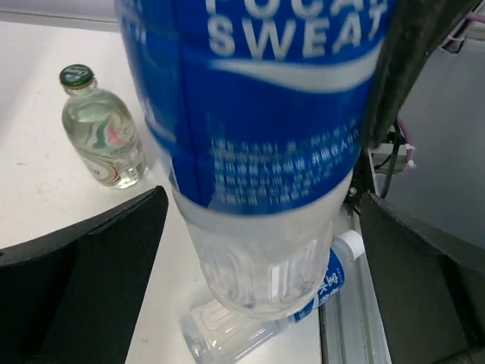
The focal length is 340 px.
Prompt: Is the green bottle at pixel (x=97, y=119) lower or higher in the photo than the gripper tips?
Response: The green bottle at pixel (x=97, y=119) is higher in the photo.

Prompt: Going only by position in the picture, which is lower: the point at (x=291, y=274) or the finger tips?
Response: In the picture, the point at (x=291, y=274) appears lower than the finger tips.

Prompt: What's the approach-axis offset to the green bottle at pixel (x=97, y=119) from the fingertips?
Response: Close to 15.0 cm.

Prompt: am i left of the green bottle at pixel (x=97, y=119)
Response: No.

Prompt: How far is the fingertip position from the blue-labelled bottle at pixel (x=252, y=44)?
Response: Estimated at 10.2 cm.

